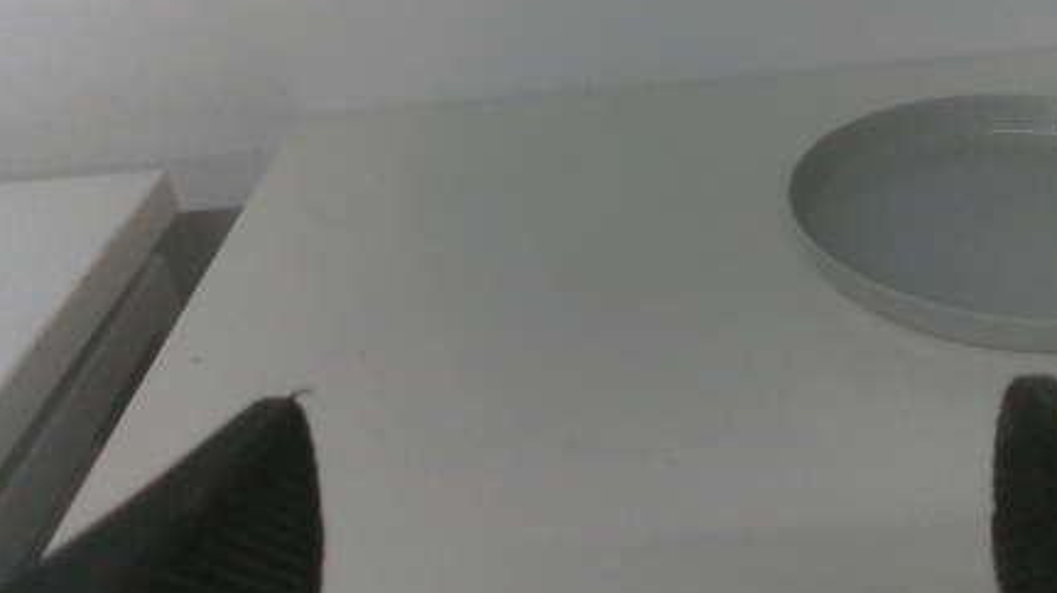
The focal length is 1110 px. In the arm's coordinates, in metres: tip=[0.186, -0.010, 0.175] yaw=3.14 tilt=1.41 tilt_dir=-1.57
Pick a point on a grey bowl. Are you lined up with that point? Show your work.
Grey bowl: at (1038, 224)
Where the gripper would land if lowered vertically: below the picture
Error right in the picture: about 0.169 m
Error up in the picture: about 0.319 m
Picture right, in the arm's axes = (cos(yaw), sin(yaw)) = (cos(3.14), sin(3.14)) = (-1.000, 0.002)
Picture up, in the arm's axes = (-sin(yaw), cos(yaw)) = (-0.002, -1.000)
Move = error right * picture right + error up * picture up = 0.169 * (-1.000, 0.002) + 0.319 * (-0.002, -1.000) = (-0.170, -0.319) m
New position = tip + move = (0.186, -0.010) + (-0.170, -0.319) = (0.016, -0.329) m
Length of the move = sqrt((-0.170)^2 + (-0.319)^2) = 0.361 m
Lined up (within 0.02 m)? 0.361 >= 0.02, so no
